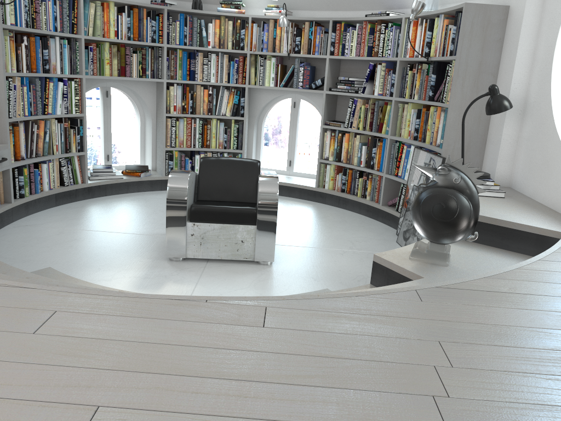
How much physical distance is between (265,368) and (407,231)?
10.8 ft

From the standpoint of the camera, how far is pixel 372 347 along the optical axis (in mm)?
1359

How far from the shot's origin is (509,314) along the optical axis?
1.62 metres

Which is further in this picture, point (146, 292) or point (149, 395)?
point (146, 292)

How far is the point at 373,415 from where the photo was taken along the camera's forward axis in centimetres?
108

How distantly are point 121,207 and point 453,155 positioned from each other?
323cm

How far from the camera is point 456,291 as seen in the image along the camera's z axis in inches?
69.7

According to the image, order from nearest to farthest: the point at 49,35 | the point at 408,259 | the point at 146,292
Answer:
the point at 408,259 < the point at 146,292 < the point at 49,35

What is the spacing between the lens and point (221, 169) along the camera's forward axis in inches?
159

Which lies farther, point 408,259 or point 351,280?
point 351,280

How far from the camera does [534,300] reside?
175cm

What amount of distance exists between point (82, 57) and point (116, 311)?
4.02 m

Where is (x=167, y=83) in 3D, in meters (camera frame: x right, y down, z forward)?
(-1.34, -1.34, 5.76)

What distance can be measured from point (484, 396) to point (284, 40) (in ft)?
16.0

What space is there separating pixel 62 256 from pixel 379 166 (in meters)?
3.13

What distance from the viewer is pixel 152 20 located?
529 centimetres

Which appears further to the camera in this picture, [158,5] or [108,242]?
[158,5]

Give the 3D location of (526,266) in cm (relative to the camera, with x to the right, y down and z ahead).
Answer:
(105, 30, 208)

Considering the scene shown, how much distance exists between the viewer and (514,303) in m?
1.71

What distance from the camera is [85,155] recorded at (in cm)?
503

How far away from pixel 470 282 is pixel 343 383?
2.96ft

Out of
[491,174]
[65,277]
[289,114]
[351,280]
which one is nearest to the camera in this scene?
[65,277]

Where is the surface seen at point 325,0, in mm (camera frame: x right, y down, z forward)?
(506, -2181, 5432)
